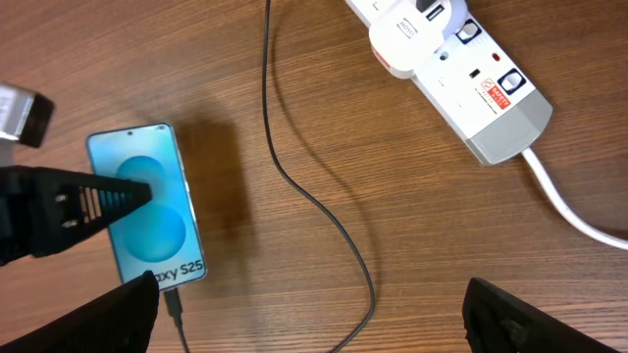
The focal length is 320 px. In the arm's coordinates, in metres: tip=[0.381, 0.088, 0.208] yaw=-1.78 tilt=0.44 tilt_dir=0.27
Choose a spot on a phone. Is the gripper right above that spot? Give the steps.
Phone: at (133, 152)
Going straight down, the gripper lands at: (360, 203)
Error right in the picture: about -0.189 m
Error up in the picture: about 0.047 m
Picture right, in the arm's axes = (cos(yaw), sin(yaw)) = (cos(-1.78), sin(-1.78)) = (-0.208, -0.978)
Picture up, in the arm's axes = (-sin(yaw), cos(yaw)) = (0.978, -0.208)
Move = error right * picture right + error up * picture up = -0.189 * (-0.208, -0.978) + 0.047 * (0.978, -0.208) = (0.085, 0.175) m
Target = tip + move = (0.381, 0.088) + (0.085, 0.175) = (0.466, 0.263) m
Distance to move = sqrt(0.085^2 + 0.175^2) = 0.195 m
Lined up (within 0.02 m)? 0.195 >= 0.02, so no
